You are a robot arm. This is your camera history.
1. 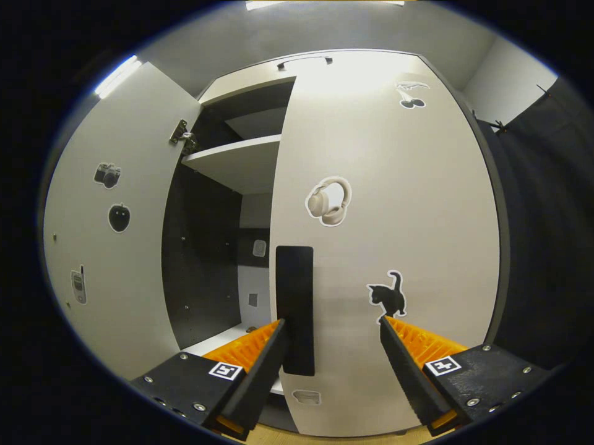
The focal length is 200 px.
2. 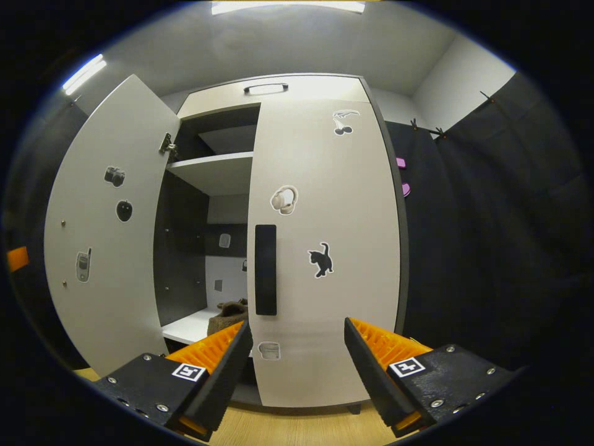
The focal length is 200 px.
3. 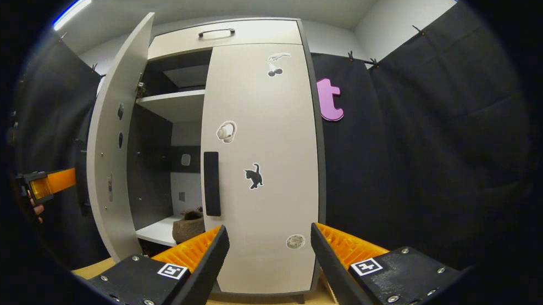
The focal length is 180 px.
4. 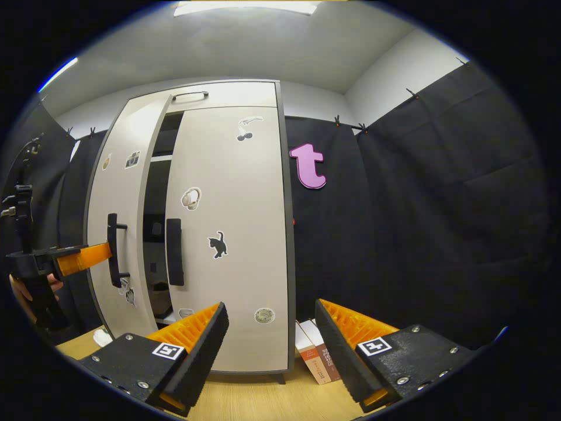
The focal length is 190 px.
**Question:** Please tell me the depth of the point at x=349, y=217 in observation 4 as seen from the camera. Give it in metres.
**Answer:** 0.915

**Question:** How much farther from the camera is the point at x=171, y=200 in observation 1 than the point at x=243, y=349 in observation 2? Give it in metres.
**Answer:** 0.227

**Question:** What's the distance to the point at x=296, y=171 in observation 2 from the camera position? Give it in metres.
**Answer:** 0.330

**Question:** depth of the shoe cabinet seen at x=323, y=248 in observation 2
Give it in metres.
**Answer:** 0.299

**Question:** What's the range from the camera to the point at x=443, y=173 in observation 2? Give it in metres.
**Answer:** 0.808

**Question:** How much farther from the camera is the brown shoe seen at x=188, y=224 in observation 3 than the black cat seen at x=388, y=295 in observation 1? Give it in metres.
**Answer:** 0.193

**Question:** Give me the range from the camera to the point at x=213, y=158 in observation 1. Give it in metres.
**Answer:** 0.358

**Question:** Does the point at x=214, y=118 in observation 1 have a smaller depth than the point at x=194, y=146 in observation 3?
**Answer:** Yes.

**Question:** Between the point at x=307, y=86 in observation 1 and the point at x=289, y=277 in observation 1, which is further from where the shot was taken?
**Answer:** point at x=307, y=86 in observation 1

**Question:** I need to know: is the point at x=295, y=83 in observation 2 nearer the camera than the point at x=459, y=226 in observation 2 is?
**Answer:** Yes.

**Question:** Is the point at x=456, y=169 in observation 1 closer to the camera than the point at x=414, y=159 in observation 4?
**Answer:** Yes.

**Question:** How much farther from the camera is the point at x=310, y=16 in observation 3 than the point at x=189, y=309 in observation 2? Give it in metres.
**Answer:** 0.964

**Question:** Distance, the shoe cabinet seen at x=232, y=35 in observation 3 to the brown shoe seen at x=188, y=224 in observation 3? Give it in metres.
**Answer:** 0.595

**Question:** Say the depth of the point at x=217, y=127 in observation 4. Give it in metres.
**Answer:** 0.394

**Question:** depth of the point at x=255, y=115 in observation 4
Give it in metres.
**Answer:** 0.420

